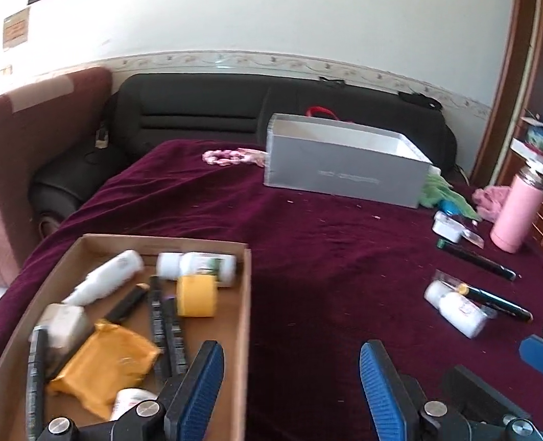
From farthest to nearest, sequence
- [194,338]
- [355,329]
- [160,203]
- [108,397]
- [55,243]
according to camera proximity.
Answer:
1. [160,203]
2. [55,243]
3. [355,329]
4. [194,338]
5. [108,397]

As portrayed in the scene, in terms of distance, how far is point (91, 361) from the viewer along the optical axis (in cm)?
19.1

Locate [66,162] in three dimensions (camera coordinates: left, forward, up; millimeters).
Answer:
(919, 1186, 296)

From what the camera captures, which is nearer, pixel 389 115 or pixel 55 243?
pixel 55 243

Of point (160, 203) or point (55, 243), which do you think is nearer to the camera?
point (55, 243)

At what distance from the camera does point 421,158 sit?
1.729ft

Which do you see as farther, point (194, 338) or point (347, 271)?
point (347, 271)

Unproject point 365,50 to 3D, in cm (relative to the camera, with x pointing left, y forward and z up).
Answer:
(-49.0, 149.2, 95.3)

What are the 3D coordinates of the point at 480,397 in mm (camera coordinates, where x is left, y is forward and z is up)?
(-83, 89, -67)

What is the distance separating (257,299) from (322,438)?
15.8 cm

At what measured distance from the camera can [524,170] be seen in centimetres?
42.0

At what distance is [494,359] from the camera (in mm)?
260

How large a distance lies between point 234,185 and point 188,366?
362 mm

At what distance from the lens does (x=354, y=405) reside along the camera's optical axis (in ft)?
0.72

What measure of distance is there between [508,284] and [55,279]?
60.6 centimetres

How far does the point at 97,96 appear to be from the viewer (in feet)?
4.68

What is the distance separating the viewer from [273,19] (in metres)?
1.44

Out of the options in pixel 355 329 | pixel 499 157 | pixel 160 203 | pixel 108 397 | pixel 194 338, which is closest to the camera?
pixel 108 397

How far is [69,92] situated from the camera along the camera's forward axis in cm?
119.9

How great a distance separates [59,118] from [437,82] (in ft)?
6.49

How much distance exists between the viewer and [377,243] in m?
0.43

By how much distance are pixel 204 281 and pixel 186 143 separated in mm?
519

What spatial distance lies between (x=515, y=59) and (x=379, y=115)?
0.89 metres
